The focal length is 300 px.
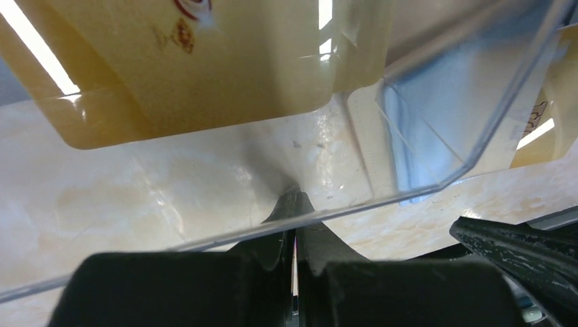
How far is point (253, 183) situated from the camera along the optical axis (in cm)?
13.6

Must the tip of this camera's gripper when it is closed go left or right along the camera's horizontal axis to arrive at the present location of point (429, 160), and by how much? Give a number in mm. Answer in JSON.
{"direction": "right", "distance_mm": 73}

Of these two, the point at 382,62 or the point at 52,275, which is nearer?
the point at 382,62

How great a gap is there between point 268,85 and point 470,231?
98 mm

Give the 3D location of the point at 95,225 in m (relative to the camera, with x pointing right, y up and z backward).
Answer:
(-0.086, -0.027, -0.127)

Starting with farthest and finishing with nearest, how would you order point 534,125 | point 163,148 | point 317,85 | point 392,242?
point 392,242 > point 534,125 > point 163,148 > point 317,85

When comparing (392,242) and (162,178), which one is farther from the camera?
(392,242)

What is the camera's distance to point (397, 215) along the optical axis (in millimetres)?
200

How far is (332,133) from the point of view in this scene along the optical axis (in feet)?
0.417

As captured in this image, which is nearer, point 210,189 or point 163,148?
point 163,148

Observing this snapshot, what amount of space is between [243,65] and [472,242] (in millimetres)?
110

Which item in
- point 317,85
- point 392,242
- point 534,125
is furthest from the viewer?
point 392,242

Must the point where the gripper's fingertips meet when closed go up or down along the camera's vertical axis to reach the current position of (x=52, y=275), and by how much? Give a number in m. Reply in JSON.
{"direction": "down", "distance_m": 0.036}

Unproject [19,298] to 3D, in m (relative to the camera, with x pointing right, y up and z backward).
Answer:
(-0.141, -0.069, -0.150)

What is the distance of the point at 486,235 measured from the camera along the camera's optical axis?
104 millimetres

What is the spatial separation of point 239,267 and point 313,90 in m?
0.043

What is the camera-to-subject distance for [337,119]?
121 mm

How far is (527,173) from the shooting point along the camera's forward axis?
21.0cm

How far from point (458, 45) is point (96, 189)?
0.149 meters

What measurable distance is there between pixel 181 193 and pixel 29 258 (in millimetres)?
76

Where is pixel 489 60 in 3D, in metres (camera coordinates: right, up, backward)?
(0.080, 0.042, -0.119)

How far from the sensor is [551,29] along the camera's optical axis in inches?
4.45

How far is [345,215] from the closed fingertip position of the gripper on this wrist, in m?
0.047

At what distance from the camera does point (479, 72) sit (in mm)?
122

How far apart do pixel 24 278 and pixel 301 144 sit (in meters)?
0.147

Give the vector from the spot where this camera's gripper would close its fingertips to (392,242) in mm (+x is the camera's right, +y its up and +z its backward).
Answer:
(77, -43, -82)

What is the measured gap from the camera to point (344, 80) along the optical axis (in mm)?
66
